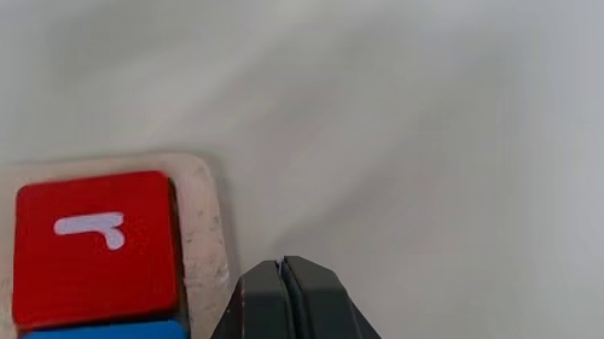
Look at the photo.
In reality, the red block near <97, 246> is 34 millimeters wide.
